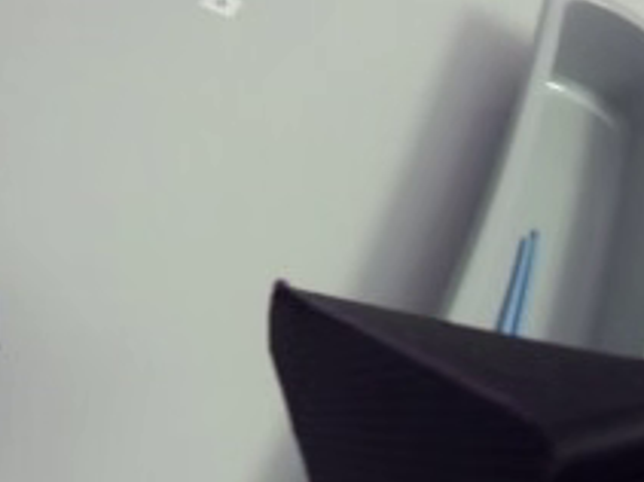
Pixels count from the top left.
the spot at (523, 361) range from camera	7.5 centimeters.
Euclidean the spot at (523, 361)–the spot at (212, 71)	26.9 centimeters.
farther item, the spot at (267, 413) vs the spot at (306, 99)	The spot at (306, 99).
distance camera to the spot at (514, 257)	30.7 centimeters.
